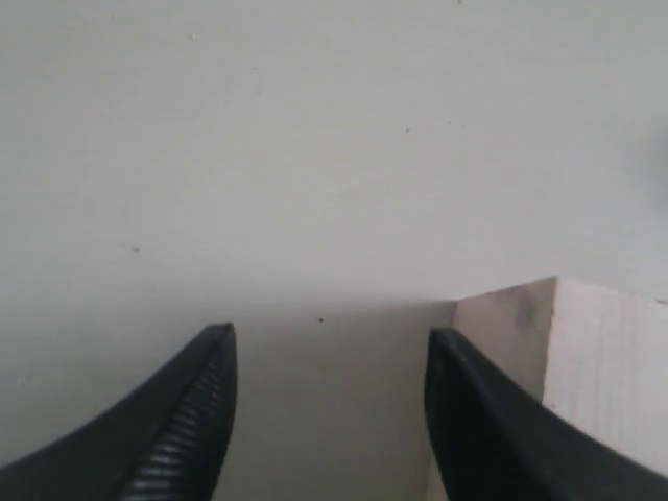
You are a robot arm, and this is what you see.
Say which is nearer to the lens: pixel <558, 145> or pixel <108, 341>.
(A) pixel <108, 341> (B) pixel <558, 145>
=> A
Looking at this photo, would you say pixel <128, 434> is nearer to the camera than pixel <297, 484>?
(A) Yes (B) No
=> A
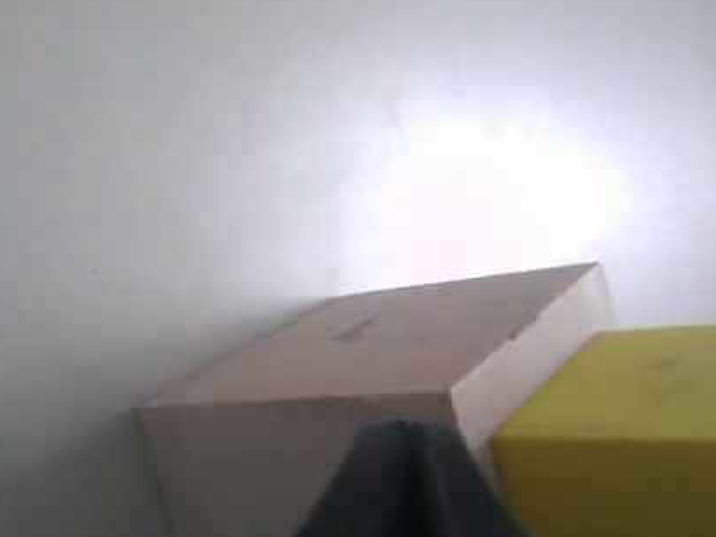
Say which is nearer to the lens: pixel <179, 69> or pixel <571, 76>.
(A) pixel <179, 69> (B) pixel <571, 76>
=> A
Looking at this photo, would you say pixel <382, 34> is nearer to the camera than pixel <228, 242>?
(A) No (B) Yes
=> A
